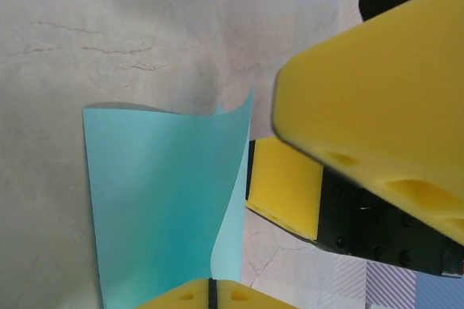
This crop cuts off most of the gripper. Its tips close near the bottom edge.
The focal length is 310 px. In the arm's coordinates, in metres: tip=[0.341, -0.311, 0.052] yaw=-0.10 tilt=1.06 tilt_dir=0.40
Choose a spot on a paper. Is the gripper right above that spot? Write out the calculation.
Paper: at (164, 170)
Where the gripper would land: (136, 279)
Error right in the picture ~ 0.013 m
Error up in the picture ~ 0.038 m
Picture right, in the arm's axes = (cos(yaw), sin(yaw)) = (cos(-0.10), sin(-0.10)) = (0.995, -0.100)
Picture up, in the arm's axes = (-sin(yaw), cos(yaw)) = (0.100, 0.995)
Move = error right * picture right + error up * picture up = 0.013 * (0.995, -0.100) + 0.038 * (0.100, 0.995) = (0.017, 0.037) m
Goal = tip + move = (0.341, -0.311) + (0.017, 0.037) = (0.358, -0.274) m
Length of the move = sqrt(0.017**2 + 0.037**2) = 0.041 m
Lined up (within 0.02 m)? 0.041 >= 0.02, so no
